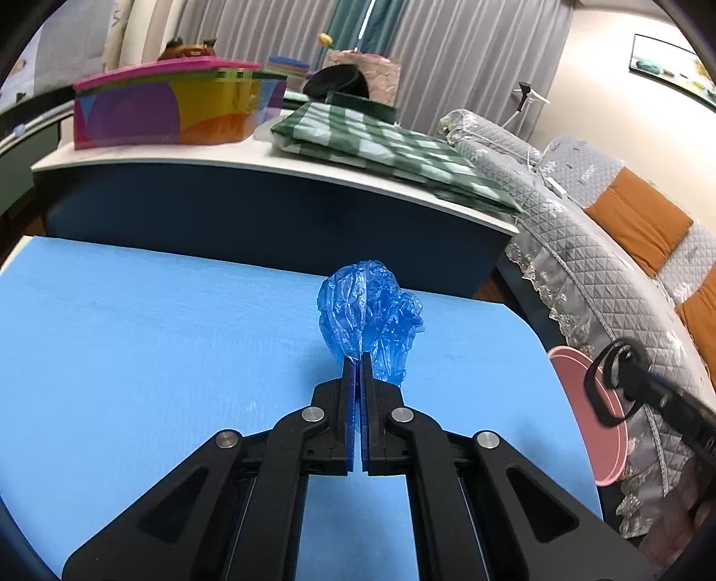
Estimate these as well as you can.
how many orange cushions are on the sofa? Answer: two
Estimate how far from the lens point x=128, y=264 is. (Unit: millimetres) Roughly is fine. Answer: 195 mm
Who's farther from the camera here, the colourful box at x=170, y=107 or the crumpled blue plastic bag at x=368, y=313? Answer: the colourful box
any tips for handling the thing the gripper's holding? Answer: Keep the jaws closed on the gathered end and move slowly so the thin plastic doesn't slip or tear.
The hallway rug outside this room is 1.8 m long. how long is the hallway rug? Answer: The hallway rug is 1.8 m long.
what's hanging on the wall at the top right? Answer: a framed picture
